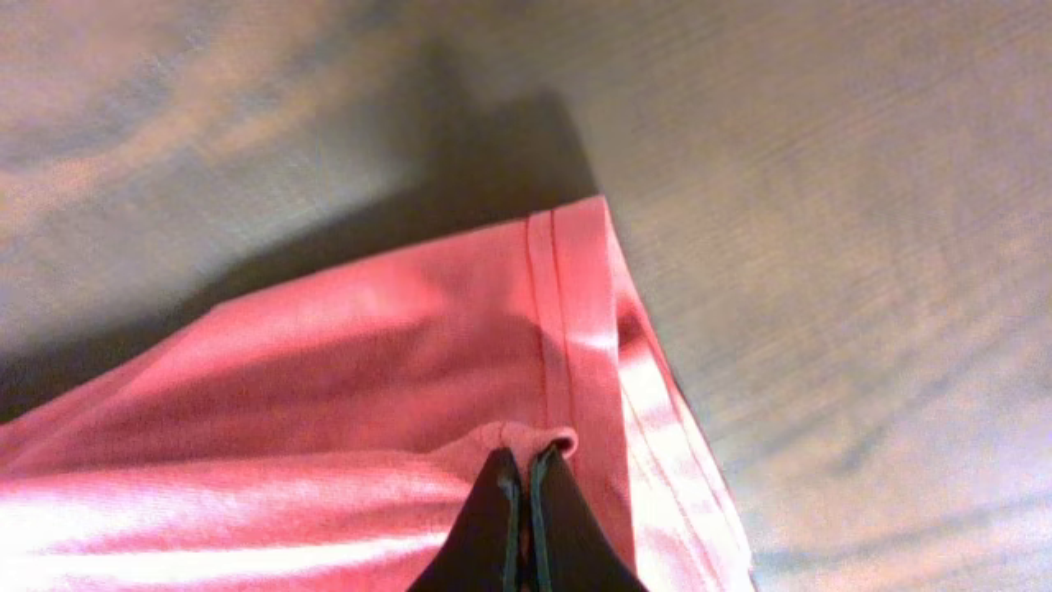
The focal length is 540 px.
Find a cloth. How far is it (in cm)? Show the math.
Pixel: (257, 462)
Opposite edges: (66, 393), (679, 393)
Size in pixels = 679 − 66 = 613 px
Physical size ≈ 18.8 cm
Distance = focal length × physical size / size in pixels = 540 × 18.8 / 613 = 16.6 cm
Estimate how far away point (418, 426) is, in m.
0.159
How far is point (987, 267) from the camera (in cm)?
17.8
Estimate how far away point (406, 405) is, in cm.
15.9
